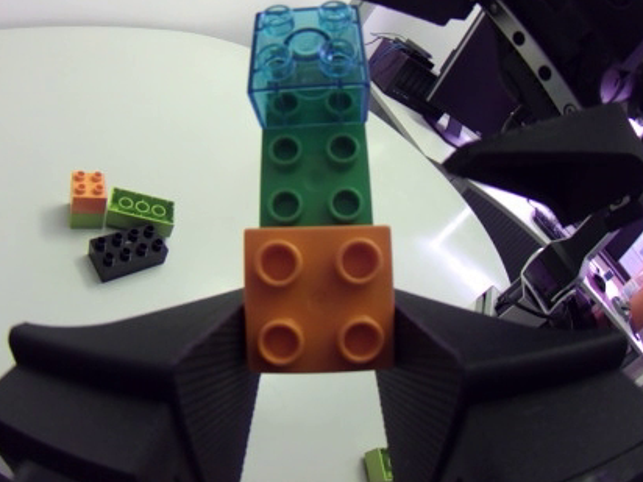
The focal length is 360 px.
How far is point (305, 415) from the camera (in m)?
0.246
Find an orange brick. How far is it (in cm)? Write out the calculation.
Location: (320, 290)
Edges: (244, 299), (392, 299)
Apparent size = 392 - 244 = 148 px
True size ≈ 3.6 cm
Depth = focal length × true size / apparent size = 360 × 3.6 / 148 = 8.8 cm
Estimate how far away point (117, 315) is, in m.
0.227
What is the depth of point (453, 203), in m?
0.839
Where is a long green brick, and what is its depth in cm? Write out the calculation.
Location: (312, 163)
Edges: (261, 177), (369, 173)
Apparent size = √((369 - 261)² + (177 - 173)²) = 108 px
True size ≈ 2.9 cm
Depth = focal length × true size / apparent size = 360 × 2.9 / 108 = 9.7 cm
